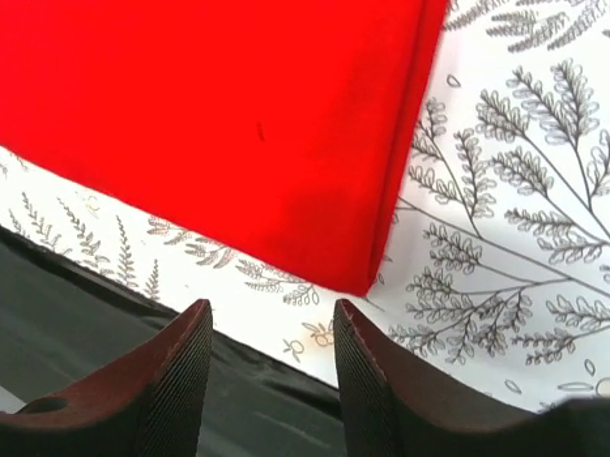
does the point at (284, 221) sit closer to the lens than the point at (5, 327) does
yes
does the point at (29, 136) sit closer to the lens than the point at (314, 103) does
no
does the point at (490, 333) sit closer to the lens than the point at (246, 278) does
yes
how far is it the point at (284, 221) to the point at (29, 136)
13.5 cm
